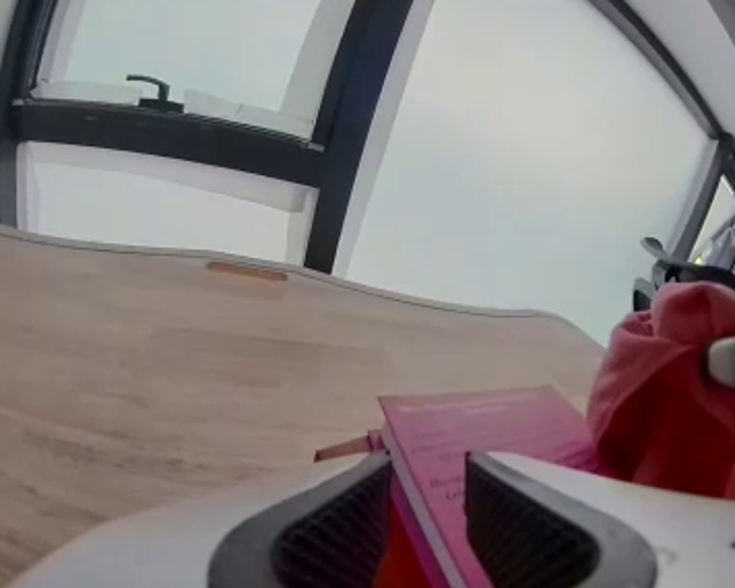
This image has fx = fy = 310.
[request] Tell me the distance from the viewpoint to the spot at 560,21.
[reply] 67.9 centimetres
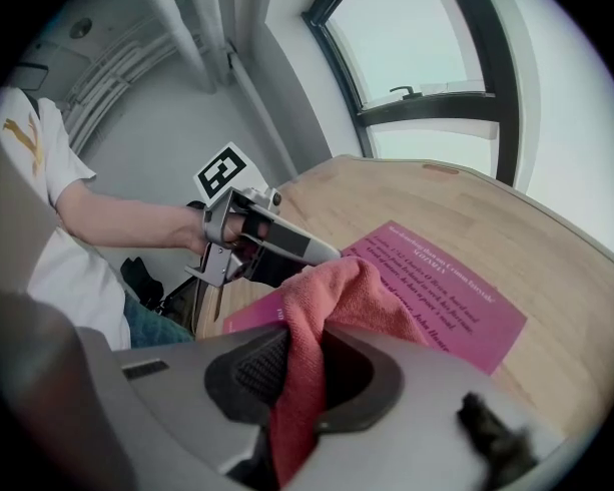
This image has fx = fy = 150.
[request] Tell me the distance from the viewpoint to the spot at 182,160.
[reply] 145.4 centimetres
